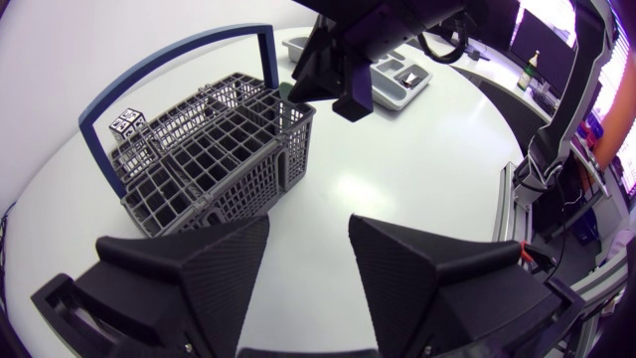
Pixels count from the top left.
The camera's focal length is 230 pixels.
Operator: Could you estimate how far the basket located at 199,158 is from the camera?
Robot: 19.6 centimetres
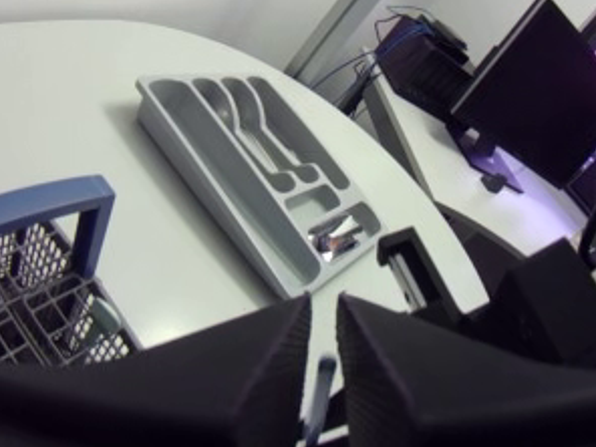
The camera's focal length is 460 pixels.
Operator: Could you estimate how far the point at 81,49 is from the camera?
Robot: 62.3 centimetres
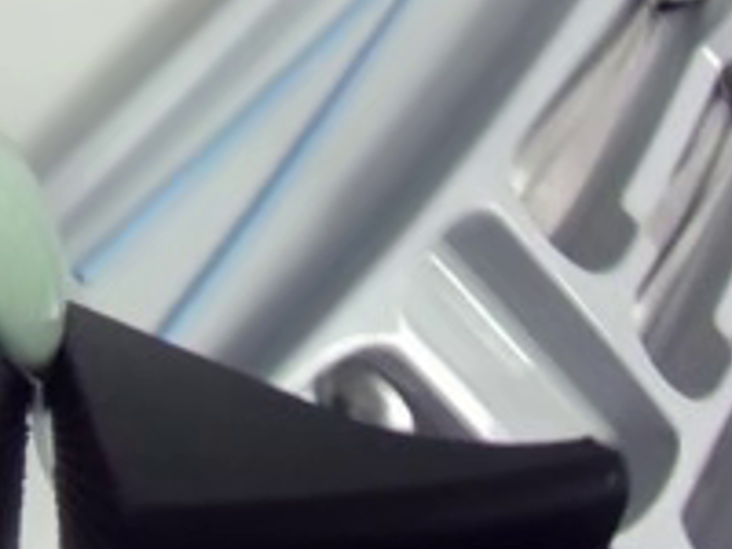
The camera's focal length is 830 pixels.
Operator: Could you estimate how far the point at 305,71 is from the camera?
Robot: 28.4 centimetres
